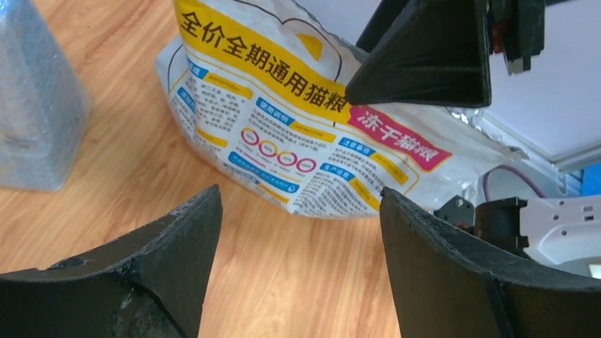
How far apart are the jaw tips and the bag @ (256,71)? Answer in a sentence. I estimate 14.8 cm.
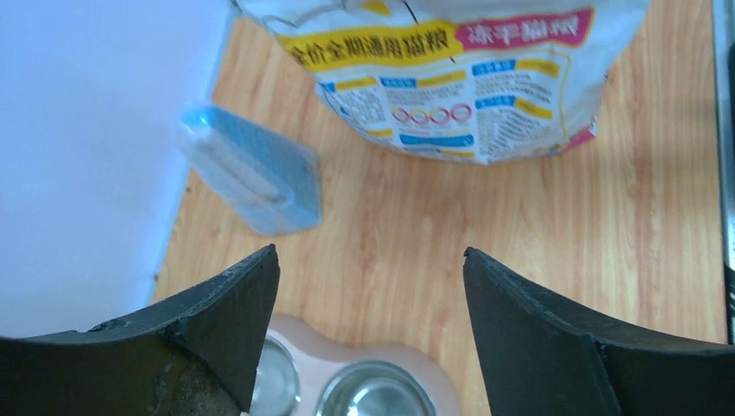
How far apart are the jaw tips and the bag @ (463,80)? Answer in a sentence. I estimate 20.8 cm.
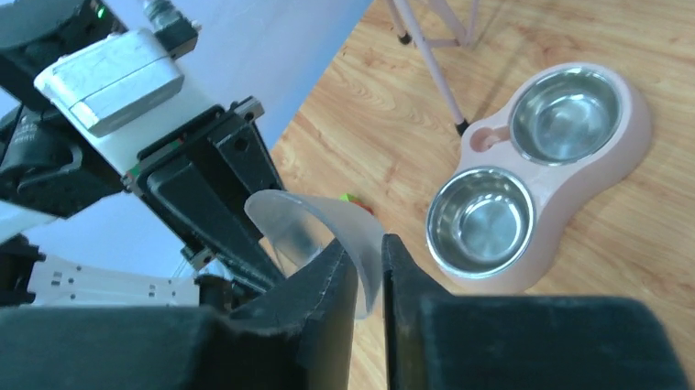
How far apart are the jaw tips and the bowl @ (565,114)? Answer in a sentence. I estimate 40.8 cm.
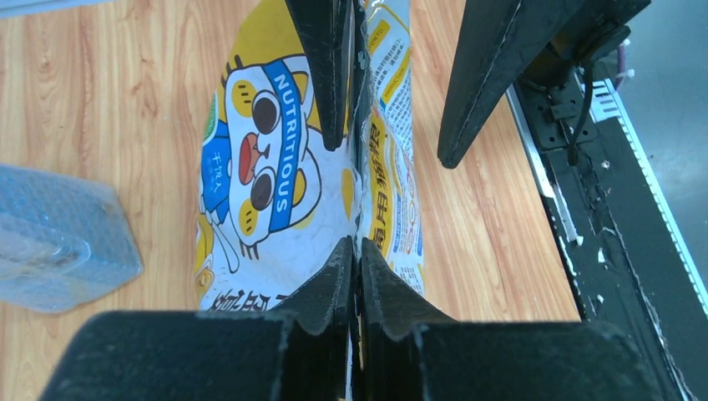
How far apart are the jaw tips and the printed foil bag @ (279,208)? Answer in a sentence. I estimate 7.1 cm.
